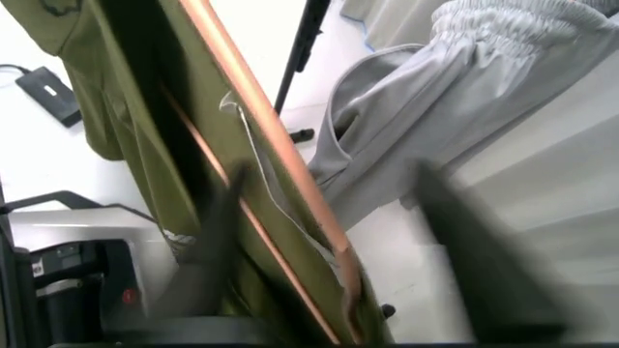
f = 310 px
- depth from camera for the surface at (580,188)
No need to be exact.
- 81 cm.
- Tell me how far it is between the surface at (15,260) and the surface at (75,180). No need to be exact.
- 70 cm.
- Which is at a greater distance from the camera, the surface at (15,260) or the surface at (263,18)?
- The surface at (263,18).
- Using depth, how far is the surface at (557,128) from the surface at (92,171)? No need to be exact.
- 140 cm.
